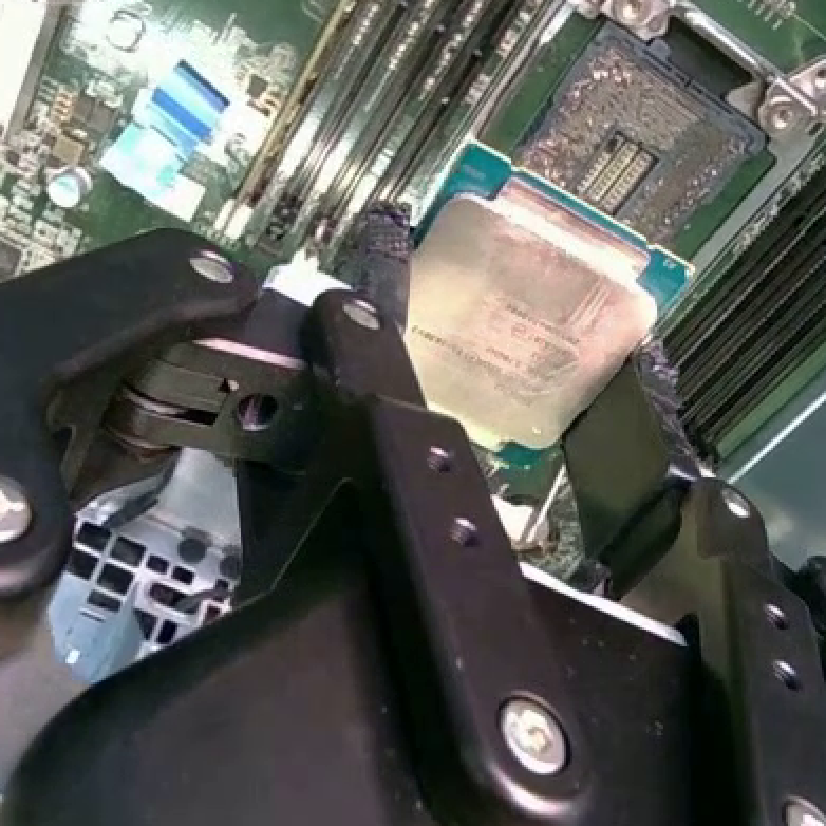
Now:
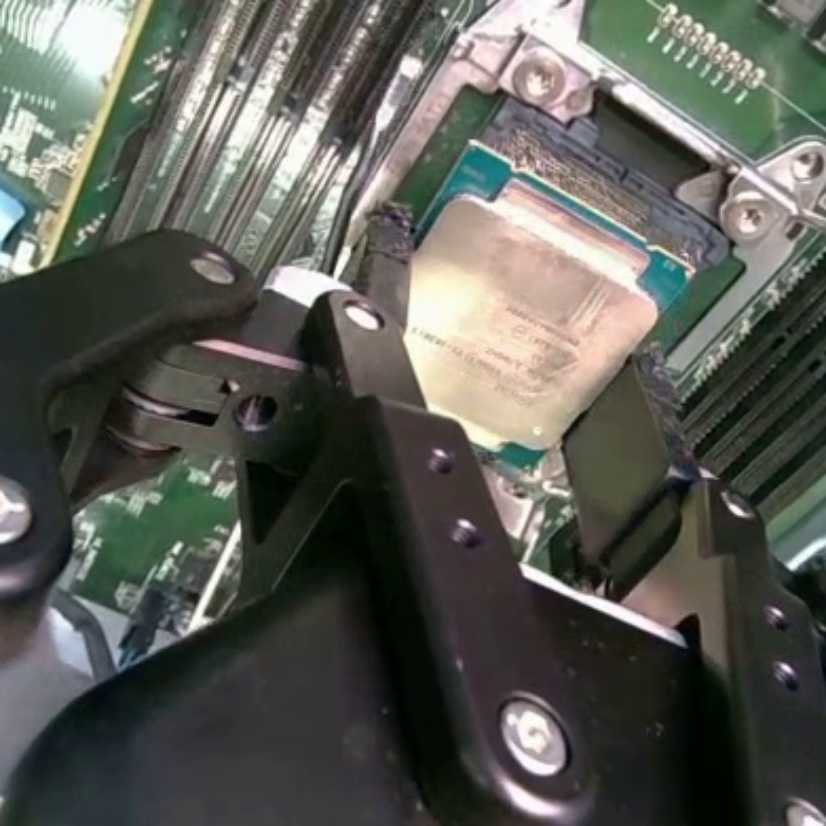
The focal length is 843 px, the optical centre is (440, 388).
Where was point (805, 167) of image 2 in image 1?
[823, 81]
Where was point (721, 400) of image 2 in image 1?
[753, 269]
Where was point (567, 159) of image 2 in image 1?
[645, 71]
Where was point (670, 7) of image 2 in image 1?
out of view
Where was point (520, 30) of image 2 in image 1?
out of view
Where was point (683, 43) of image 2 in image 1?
out of view
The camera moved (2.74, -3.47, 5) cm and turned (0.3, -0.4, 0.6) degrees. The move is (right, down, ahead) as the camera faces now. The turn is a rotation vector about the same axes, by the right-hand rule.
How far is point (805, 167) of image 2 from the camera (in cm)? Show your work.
In image 1: (823, 81)
Lens distortion: small
Without the rotation = (823, 81) rotated by (-0.3, 0.4, -0.6) degrees = (826, 81)
Shift in y = 81 − 167 = -86 px
Pixels from centre = 81 − 388 = -307 px
Depth = (focal length × move down − pixels from centre × move ahead) ÷ shift = (843 × (-3.47) − (-307) × 5) ÷ (-86) = (-2925.21 − (-1535)) ÷ (-86) = -1390.21 ÷ (-86) = 16.2 cm
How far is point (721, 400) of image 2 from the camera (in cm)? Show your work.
In image 1: (753, 269)
Lens distortion: small
Without the rotation = (753, 269) rotated by (-0.3, 0.4, -0.6) degrees = (758, 270)
Shift in y = 270 − 400 = -130 px
Pixels from centre = 270 − 388 = -118 px
Depth = (focal length × move down − pixels from centre × move ahead) ÷ shift = (843 × (-3.47) − (-118) × 5) ÷ (-130) = (-2925.21 − (-590)) ÷ (-130) = -2335.21 ÷ (-130) = 18.0 cm
